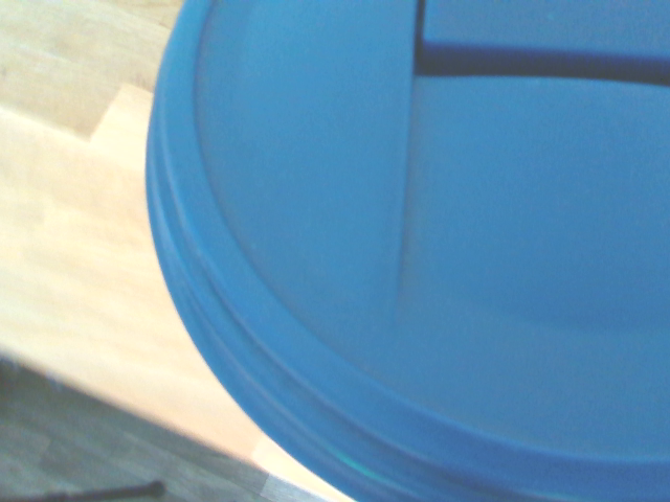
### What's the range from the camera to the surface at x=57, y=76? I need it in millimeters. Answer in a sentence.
Seen from the camera, the surface at x=57, y=76 lies at a depth of 445 millimeters.

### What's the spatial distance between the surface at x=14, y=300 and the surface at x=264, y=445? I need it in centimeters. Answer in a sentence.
distance from the surface at x=14, y=300 to the surface at x=264, y=445 is roughly 18.1 centimeters

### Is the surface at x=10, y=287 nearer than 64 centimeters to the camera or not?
yes

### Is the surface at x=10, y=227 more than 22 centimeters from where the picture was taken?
yes

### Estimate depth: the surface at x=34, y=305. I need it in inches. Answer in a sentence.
In camera coordinates, the surface at x=34, y=305 has a depth of 15.8 inches.

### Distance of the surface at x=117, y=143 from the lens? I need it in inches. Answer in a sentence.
The range from the camera to the surface at x=117, y=143 is 17.0 inches.

